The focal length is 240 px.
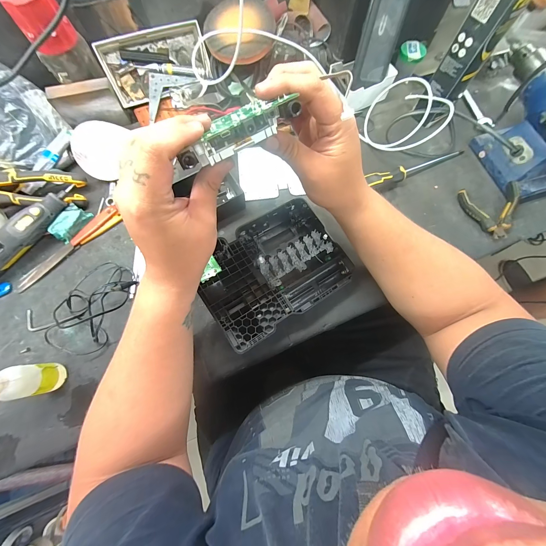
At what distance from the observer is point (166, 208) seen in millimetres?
186

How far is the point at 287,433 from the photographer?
1.097 ft

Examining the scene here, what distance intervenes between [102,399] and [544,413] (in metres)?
0.399

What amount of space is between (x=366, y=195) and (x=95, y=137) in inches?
18.71

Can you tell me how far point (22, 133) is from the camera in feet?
1.352

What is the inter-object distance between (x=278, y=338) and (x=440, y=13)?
0.687 metres

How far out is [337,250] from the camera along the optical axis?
14.76 inches

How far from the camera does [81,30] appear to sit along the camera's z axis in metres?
0.395

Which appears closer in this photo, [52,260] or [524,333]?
[524,333]

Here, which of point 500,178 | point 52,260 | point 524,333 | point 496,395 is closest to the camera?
point 496,395

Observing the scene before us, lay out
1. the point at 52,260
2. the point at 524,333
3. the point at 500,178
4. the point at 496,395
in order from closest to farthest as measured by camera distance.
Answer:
the point at 496,395
the point at 524,333
the point at 52,260
the point at 500,178

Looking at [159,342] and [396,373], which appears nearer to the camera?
[159,342]

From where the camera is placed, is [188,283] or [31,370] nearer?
[188,283]

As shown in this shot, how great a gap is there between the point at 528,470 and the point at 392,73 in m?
0.601

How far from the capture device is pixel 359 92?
465mm

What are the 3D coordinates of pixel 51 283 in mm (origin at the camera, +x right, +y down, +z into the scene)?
(-341, 16, 372)

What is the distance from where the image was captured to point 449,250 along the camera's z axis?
1.007 feet

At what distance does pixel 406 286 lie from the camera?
31.9 cm

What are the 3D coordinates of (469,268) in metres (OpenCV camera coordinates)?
(0.252, -0.006, 0.311)

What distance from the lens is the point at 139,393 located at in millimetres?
246

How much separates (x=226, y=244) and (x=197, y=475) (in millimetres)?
475

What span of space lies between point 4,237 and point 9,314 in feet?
0.370

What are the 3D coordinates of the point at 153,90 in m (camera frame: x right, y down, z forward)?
(-0.218, -0.333, 0.440)
